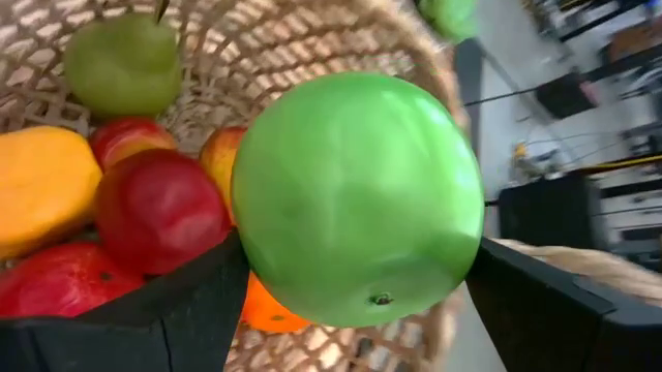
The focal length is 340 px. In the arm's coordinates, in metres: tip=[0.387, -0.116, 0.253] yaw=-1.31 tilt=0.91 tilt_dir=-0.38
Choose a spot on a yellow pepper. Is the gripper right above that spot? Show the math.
Yellow pepper: pixel (41, 186)
Going straight down, the gripper lands at: (361, 245)
Error right in the picture ≈ -0.095 m
Error up in the picture ≈ 0.045 m
Picture right, in the arm's axes = (cos(yaw), sin(yaw)) = (cos(-1.31), sin(-1.31)) = (0.258, -0.966)
Picture up, in the arm's axes = (-sin(yaw), cos(yaw)) = (0.966, 0.258)
Move = error right · picture right + error up · picture up = -0.095 · (0.258, -0.966) + 0.045 · (0.966, 0.258) = (0.019, 0.103) m
Target = tip + move = (0.387, -0.116) + (0.019, 0.103) = (0.406, -0.013) m
Distance to move = √(0.019² + 0.103²) = 0.105 m
Lined up (within 0.02 m)? 0.105 ≥ 0.02, so no
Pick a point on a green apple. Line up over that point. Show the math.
Green apple: pixel (357, 196)
Going straight down, the gripper lands at: (361, 245)
Error right in the picture ≈ -0.024 m
Error up in the picture ≈ 0.005 m
Picture right, in the arm's axes = (cos(yaw), sin(yaw)) = (cos(-1.31), sin(-1.31)) = (0.258, -0.966)
Picture up, in the arm's axes = (-sin(yaw), cos(yaw)) = (0.966, 0.258)
Move = error right · picture right + error up · picture up = -0.024 · (0.258, -0.966) + 0.005 · (0.966, 0.258) = (-0.001, 0.024) m
Target = tip + move = (0.387, -0.116) + (-0.001, 0.024) = (0.386, -0.092) m
Distance to move = √((-0.001)² + 0.024²) = 0.024 m
Lined up already (within 0.02 m)? 0.024 ≥ 0.02, so no
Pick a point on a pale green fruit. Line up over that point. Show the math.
Pale green fruit: pixel (122, 64)
Going straight down, the gripper lands at: (361, 245)
Error right in the picture ≈ -0.072 m
Error up in the picture ≈ 0.142 m
Picture right, in the arm's axes = (cos(yaw), sin(yaw)) = (cos(-1.31), sin(-1.31)) = (0.258, -0.966)
Picture up, in the arm's axes = (-sin(yaw), cos(yaw)) = (0.966, 0.258)
Move = error right · picture right + error up · picture up = -0.072 · (0.258, -0.966) + 0.142 · (0.966, 0.258) = (0.119, 0.106) m
Target = tip + move = (0.387, -0.116) + (0.119, 0.106) = (0.506, -0.010) m
Distance to move = √(0.119² + 0.106²) = 0.159 m
Lined up already (within 0.02 m)? 0.159 ≥ 0.02, so no
